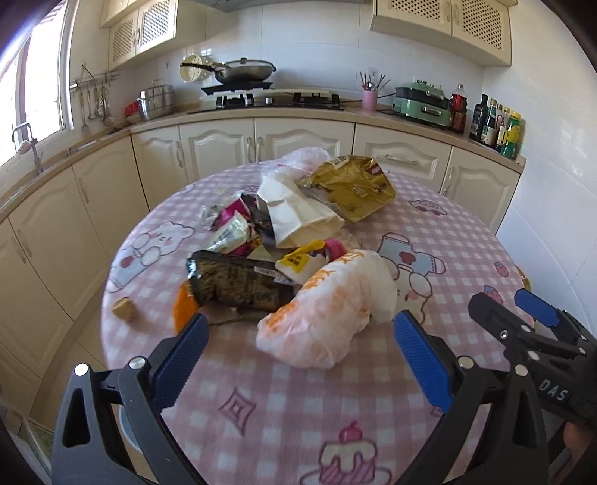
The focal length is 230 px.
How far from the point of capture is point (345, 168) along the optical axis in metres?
0.30

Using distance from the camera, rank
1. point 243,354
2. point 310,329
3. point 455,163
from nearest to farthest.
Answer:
point 310,329 → point 243,354 → point 455,163

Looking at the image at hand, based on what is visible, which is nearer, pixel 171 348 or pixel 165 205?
pixel 171 348

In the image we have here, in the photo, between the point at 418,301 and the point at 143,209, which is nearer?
the point at 418,301

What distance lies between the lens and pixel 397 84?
3.339 ft

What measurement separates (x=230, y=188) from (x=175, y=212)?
0.335 ft

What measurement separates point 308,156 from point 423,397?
0.36m

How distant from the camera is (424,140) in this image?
2.414ft

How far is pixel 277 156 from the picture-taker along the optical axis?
92.2cm

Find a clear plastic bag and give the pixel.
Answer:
[299, 159]

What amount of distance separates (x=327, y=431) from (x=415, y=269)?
187mm

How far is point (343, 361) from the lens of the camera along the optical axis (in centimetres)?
15.3

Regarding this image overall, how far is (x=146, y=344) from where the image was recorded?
0.15 meters

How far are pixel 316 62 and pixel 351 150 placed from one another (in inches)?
30.07

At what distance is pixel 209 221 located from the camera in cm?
25.7

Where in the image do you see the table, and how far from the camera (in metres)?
(284, 418), 0.119 metres

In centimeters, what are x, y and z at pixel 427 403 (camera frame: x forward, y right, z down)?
(12.1, 9.2, 11.2)

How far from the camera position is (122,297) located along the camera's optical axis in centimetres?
18.2

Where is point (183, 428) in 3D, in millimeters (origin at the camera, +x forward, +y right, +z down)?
(103, -78, 120)
